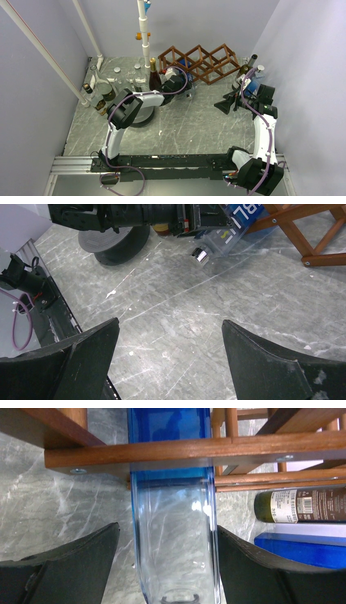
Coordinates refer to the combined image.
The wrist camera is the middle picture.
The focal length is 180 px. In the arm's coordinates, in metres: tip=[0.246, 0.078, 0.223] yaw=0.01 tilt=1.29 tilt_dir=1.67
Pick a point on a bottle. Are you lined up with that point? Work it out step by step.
Bottle: pixel (234, 236)
Going straight down, the gripper lands at: (210, 353)
Error right in the picture ~ 0.072 m
Error up in the picture ~ 0.190 m
Picture right, in the arm's axes = (cos(yaw), sin(yaw)) = (cos(0.01), sin(0.01)) = (1.000, 0.010)
Picture up, in the arm's axes = (-sin(yaw), cos(yaw)) = (-0.010, 1.000)
Move = error right * picture right + error up * picture up = 0.072 * (1.000, 0.010) + 0.190 * (-0.010, 1.000) = (0.070, 0.191) m
Goal = tip + move = (0.246, 0.078) + (0.070, 0.191) = (0.316, 0.269) m
Length of the move = sqrt(0.070**2 + 0.191**2) = 0.203 m
Lined up (within 0.02 m)? 0.203 >= 0.02, so no
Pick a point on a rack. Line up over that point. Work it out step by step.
Rack: pixel (294, 236)
Going straight down, the gripper lands at: (210, 353)
Error right in the picture ~ 0.173 m
Error up in the picture ~ 0.185 m
Picture right, in the arm's axes = (cos(yaw), sin(yaw)) = (cos(0.01), sin(0.01)) = (1.000, 0.010)
Picture up, in the arm's axes = (-sin(yaw), cos(yaw)) = (-0.010, 1.000)
Move = error right * picture right + error up * picture up = 0.173 * (1.000, 0.010) + 0.185 * (-0.010, 1.000) = (0.171, 0.187) m
Goal = tip + move = (0.246, 0.078) + (0.171, 0.187) = (0.417, 0.265) m
Length of the move = sqrt(0.171**2 + 0.187**2) = 0.253 m
Lined up before moving (within 0.02 m)? 0.253 >= 0.02, so no
